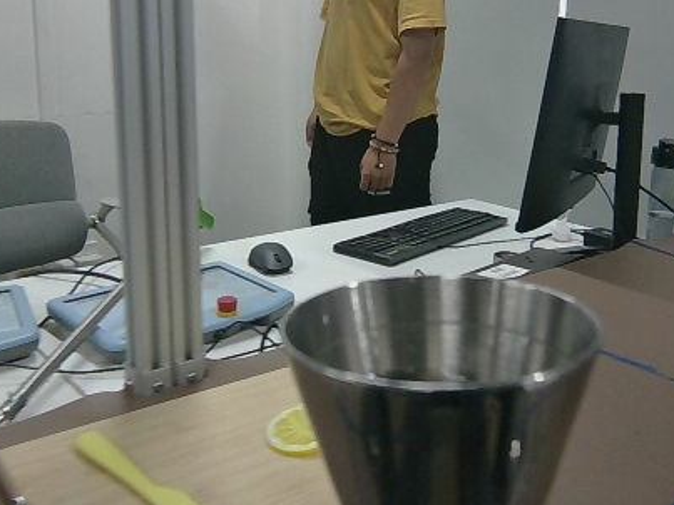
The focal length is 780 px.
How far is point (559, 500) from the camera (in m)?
0.557
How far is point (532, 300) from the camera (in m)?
0.206
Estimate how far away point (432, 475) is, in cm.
17.0
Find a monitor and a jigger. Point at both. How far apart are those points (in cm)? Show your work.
Monitor: pixel (582, 79), depth ≈ 120.8 cm
Jigger: pixel (489, 400), depth ≈ 16.5 cm
Difference across the image ≈ 36.5 cm
Depth difference = 120.8 − 16.5 = 104.3 cm
Straight-line distance = √(difference across the image² + depth difference²) = √(36.5² + 104.3²) = 110.5 cm
